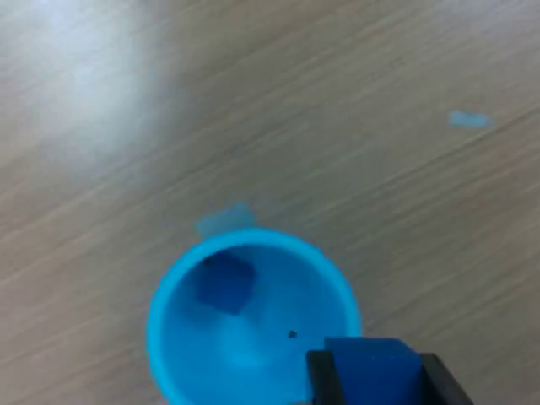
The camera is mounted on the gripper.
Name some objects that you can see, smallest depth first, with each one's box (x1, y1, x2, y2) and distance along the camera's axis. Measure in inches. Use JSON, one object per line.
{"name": "blue bowl", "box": [146, 229, 362, 405], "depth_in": 11.4}
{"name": "blue tape piece", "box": [196, 203, 256, 239], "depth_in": 12.2}
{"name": "blue tape piece", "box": [448, 111, 493, 128], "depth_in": 12.3}

